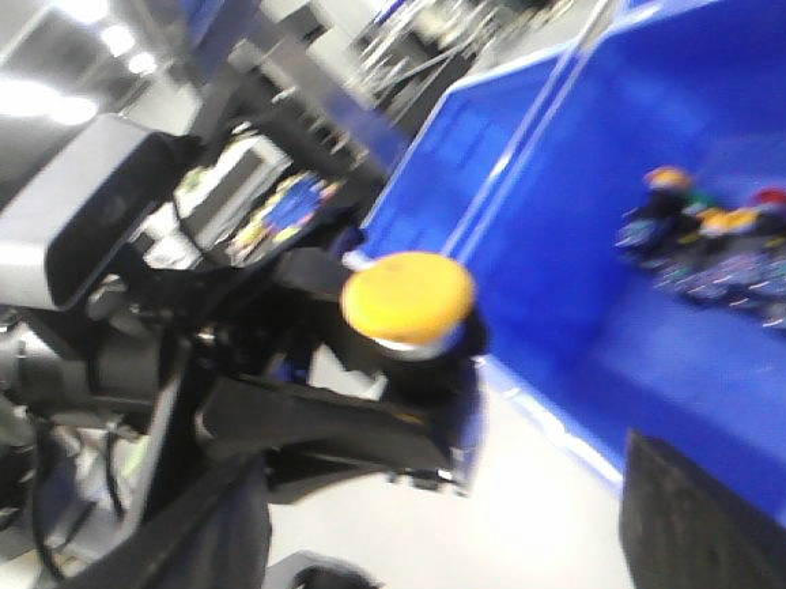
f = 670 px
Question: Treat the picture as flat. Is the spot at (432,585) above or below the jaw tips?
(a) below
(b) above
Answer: a

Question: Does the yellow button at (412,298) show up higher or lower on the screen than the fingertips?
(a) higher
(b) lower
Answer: a

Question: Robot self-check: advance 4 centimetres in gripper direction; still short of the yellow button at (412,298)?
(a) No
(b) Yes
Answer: b

